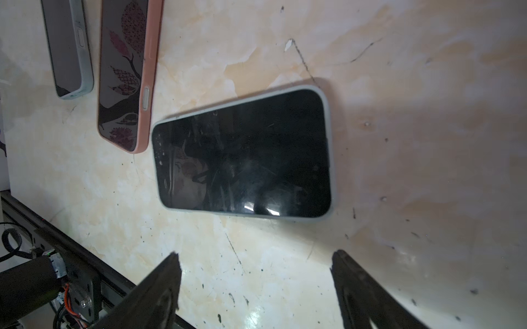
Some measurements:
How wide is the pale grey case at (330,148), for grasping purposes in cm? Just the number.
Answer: 7.6
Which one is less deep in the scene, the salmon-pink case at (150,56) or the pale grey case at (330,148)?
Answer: pale grey case
